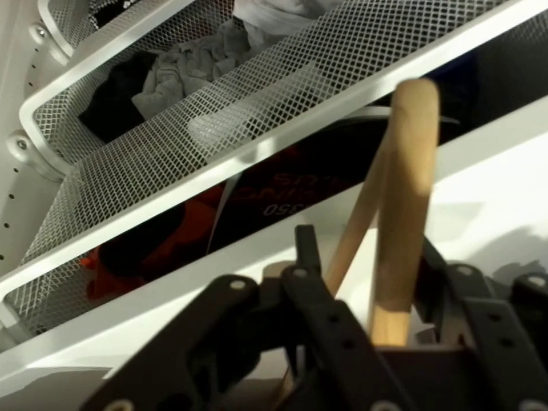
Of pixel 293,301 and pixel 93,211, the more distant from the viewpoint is pixel 93,211.
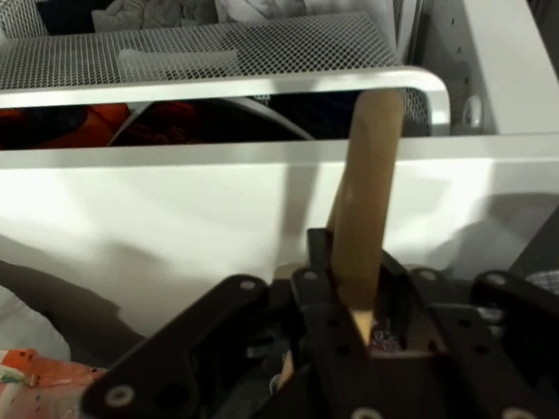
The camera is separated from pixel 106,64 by 355 millimetres.
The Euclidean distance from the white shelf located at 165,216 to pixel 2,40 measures 348 millimetres.
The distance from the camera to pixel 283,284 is 130 millimetres.
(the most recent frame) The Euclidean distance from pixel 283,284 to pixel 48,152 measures 198 millimetres.
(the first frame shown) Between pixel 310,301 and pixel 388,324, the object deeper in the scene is pixel 388,324.
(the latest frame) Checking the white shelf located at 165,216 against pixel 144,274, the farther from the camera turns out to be pixel 144,274.
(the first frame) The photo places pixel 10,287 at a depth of 292 millimetres.
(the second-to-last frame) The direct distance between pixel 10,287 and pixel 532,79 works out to 378 millimetres.
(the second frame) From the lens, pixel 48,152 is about 256 millimetres away.
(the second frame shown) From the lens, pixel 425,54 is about 385 millimetres away.
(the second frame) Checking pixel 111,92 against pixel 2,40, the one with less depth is pixel 111,92.
